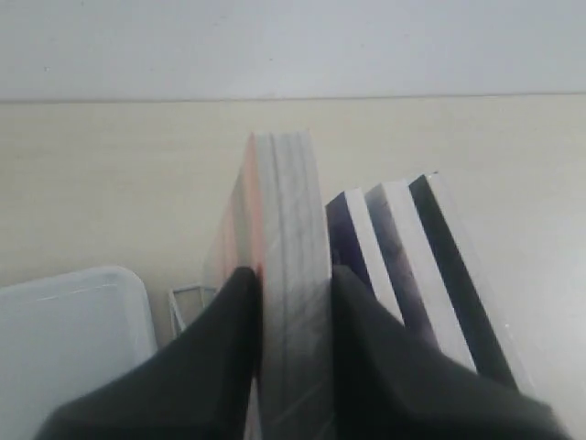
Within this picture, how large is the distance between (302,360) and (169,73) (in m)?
0.41

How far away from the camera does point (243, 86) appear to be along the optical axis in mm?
494

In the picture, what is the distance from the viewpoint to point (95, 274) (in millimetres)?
387

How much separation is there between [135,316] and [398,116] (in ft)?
1.28

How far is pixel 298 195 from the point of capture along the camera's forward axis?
113 mm

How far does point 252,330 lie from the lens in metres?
0.08

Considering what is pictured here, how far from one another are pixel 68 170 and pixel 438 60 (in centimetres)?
42.1

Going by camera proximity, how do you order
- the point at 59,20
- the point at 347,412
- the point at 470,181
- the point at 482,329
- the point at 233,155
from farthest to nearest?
the point at 470,181 > the point at 233,155 > the point at 59,20 > the point at 482,329 > the point at 347,412

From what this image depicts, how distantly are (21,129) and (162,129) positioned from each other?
0.417ft

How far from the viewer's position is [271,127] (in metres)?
0.51

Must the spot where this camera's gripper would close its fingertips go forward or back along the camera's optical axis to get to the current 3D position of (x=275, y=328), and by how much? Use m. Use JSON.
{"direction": "back", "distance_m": 0.037}

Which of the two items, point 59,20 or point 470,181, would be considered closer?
point 59,20

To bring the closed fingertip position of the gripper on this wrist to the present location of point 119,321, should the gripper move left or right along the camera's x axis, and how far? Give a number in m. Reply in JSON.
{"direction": "left", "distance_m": 0.144}

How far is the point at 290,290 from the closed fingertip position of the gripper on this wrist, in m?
0.02

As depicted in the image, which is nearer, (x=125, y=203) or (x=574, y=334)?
(x=125, y=203)

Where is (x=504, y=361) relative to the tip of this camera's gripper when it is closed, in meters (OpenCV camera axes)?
(0.109, 0.052, 0.117)

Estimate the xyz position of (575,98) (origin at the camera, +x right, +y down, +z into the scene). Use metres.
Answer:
(0.438, -0.155, 0.702)

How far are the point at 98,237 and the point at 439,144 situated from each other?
41.5 centimetres

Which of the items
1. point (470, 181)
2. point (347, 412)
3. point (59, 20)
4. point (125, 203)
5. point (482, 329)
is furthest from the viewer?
point (470, 181)

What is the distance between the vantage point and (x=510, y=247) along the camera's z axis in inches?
21.03

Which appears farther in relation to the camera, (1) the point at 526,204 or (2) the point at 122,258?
(1) the point at 526,204

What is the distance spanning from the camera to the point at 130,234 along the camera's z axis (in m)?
0.42

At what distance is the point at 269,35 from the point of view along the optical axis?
43.5 centimetres

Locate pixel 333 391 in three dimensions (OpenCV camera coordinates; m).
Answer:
(0.006, 0.026, 0.061)

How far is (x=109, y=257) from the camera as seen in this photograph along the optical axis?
0.40 m

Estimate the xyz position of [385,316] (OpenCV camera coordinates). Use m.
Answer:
(0.018, 0.023, 0.088)

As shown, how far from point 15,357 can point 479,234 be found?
0.47 metres
